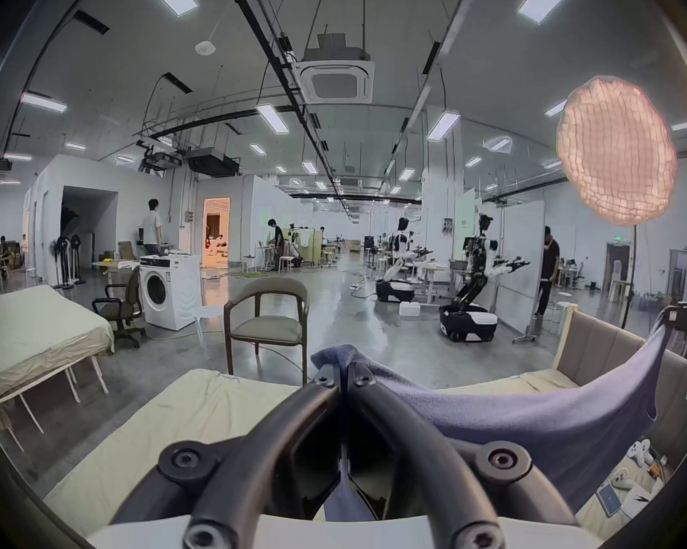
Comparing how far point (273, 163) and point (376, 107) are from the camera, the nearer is point (376, 107).
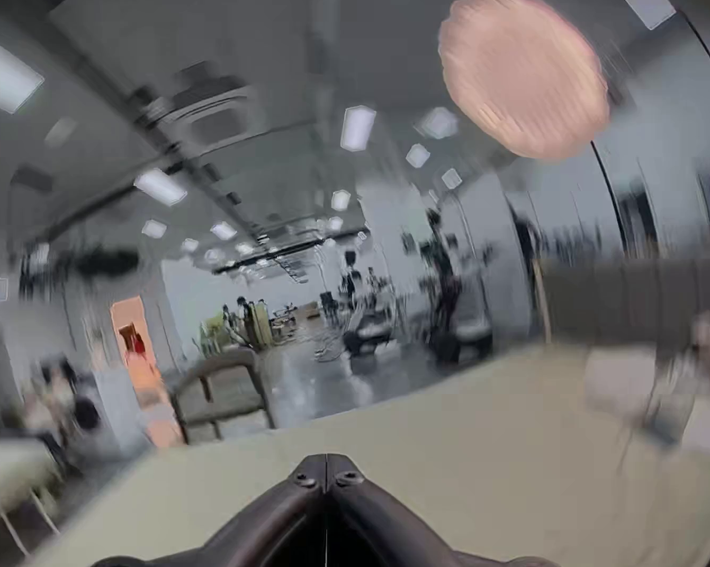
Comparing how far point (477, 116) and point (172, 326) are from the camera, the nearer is point (477, 116).
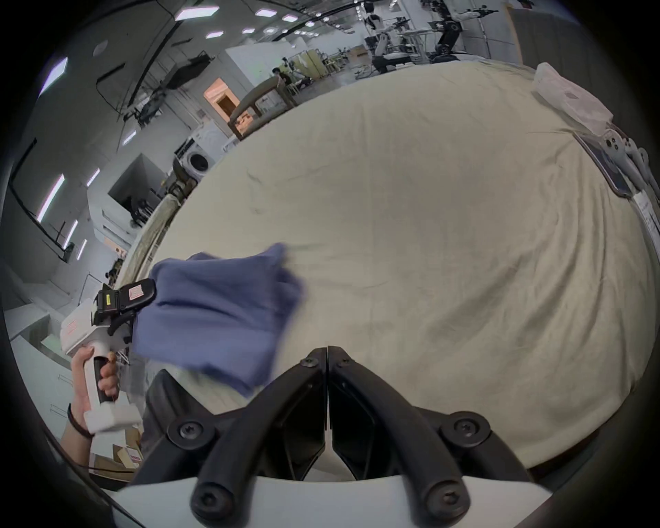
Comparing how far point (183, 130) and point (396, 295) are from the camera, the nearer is point (396, 295).
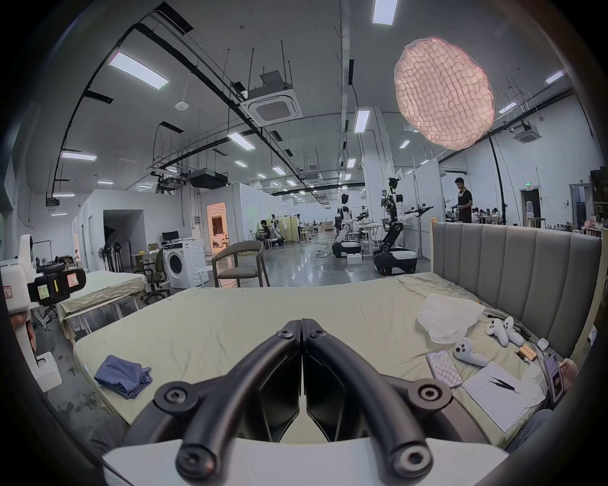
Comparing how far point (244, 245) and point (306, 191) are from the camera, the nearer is point (244, 245).
